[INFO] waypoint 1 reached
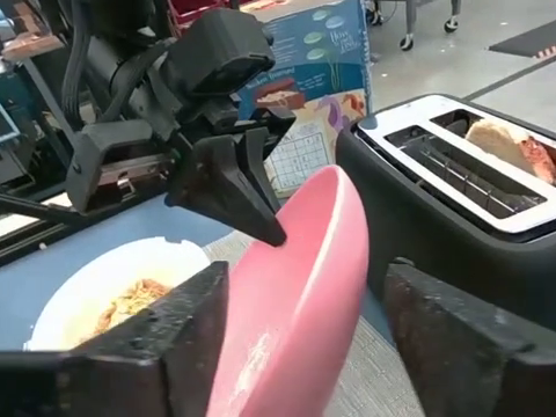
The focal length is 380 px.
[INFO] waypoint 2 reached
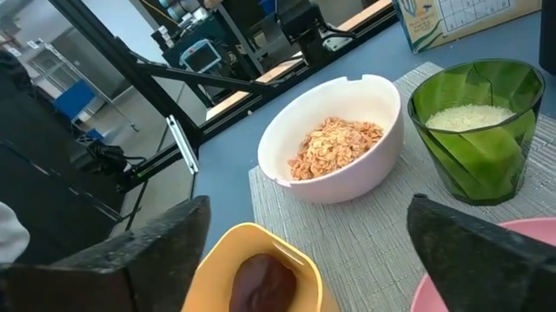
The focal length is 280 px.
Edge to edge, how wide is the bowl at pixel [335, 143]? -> approx. 6.8 inches
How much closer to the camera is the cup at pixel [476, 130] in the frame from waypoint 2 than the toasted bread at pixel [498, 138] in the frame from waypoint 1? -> 2.8 inches
